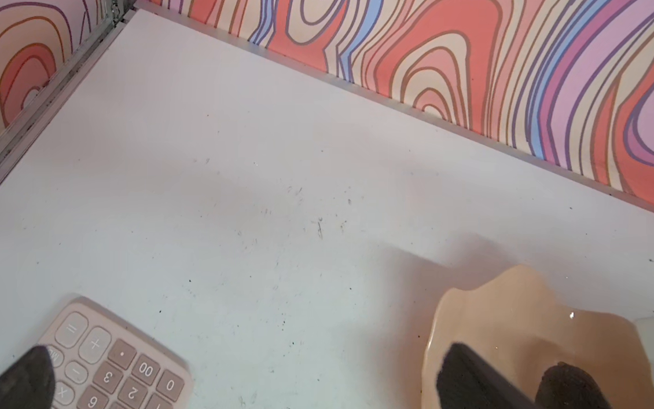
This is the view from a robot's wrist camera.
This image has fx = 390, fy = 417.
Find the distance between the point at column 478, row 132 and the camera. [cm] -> 62.5
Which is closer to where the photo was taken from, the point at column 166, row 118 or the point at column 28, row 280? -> point at column 28, row 280
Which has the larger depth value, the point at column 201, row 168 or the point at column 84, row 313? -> point at column 201, row 168
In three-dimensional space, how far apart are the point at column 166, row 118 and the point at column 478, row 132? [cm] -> 45.1
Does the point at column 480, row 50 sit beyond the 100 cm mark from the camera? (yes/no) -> No
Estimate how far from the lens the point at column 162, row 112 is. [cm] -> 41.6
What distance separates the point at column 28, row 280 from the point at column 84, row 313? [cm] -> 6.1
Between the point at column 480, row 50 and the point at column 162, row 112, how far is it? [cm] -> 40.3
